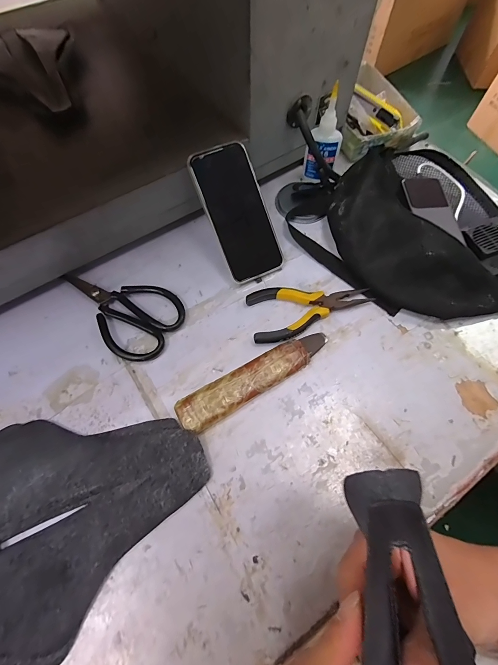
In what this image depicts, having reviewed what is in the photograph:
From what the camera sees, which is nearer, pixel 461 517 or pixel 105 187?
pixel 105 187

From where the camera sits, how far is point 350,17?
36.4 centimetres

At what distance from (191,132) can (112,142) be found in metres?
0.10

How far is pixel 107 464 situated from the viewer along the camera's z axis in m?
0.32

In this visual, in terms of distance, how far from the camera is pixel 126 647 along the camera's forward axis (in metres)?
0.27

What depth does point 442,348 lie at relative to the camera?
0.38 metres

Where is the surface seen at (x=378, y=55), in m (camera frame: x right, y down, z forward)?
(0.753, -1.605, 1.842)

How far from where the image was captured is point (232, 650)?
0.892 ft

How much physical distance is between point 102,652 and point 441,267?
513 mm

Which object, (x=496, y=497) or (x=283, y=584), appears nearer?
(x=283, y=584)

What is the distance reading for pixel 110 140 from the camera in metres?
0.40

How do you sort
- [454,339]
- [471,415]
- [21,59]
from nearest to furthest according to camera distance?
[471,415], [454,339], [21,59]

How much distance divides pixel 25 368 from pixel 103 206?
0.697ft

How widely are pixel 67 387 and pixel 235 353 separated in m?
0.20

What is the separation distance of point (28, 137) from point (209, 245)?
10.02 inches

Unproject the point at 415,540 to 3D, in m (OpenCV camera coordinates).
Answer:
(0.083, 0.103, 0.158)

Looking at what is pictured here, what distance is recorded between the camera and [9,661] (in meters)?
0.26

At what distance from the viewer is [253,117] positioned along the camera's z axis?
39.1 cm

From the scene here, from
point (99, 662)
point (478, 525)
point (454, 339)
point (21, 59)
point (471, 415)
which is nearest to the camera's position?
point (99, 662)

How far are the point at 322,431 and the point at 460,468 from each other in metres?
0.14

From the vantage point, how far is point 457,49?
1.99 meters

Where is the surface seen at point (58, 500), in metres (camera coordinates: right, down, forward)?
(-0.187, 0.164, 0.310)
